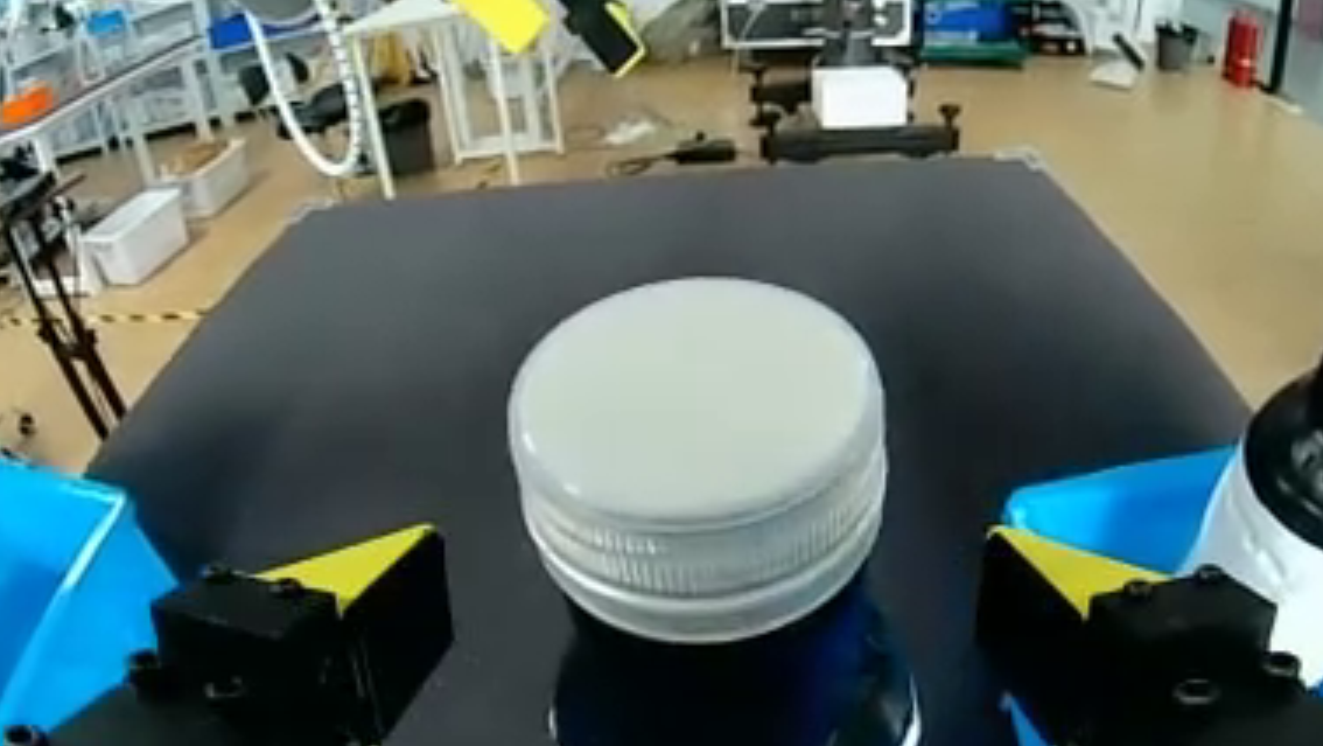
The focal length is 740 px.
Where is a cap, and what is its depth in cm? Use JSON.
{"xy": [698, 495], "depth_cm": 6.3}
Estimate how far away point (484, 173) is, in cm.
271.0
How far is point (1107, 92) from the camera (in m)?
3.261
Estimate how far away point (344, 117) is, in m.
2.188
